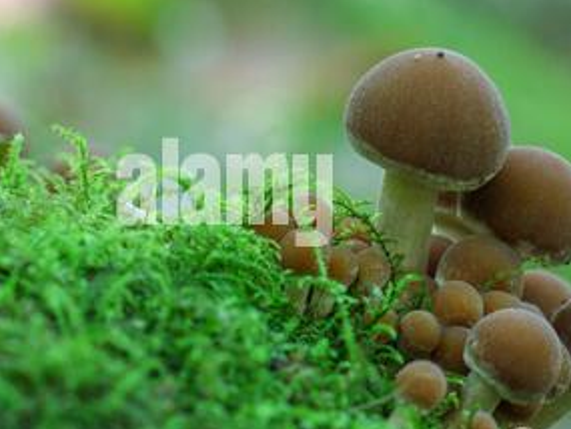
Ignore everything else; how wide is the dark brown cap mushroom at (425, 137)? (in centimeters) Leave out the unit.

2.4

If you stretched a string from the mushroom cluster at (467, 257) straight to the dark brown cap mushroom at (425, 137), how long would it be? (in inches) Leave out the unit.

0.8

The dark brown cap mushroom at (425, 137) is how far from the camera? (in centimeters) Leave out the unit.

21.1

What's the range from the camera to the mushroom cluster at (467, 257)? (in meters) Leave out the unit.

0.217

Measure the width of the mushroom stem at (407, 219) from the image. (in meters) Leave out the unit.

0.008

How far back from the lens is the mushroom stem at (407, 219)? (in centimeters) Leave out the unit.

22.3

